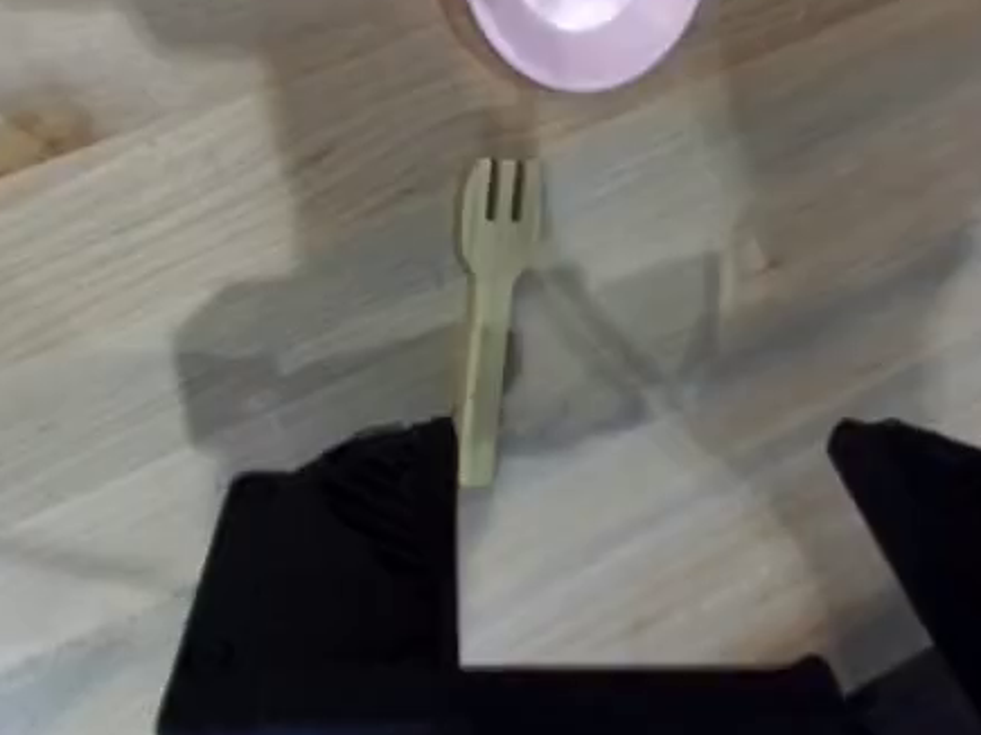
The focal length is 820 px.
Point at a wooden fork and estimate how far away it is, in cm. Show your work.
Position in the image: (488, 314)
Edges: (498, 158), (498, 434)
Apparent size = 434 - 158 = 276 px
True size ~ 9.5 cm
Distance = focal length * true size / apparent size = 820 * 9.5 / 276 = 28.2 cm
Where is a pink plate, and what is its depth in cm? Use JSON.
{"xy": [580, 14], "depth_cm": 24.8}
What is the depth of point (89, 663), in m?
0.271
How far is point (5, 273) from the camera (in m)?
0.225
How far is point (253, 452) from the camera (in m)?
0.266
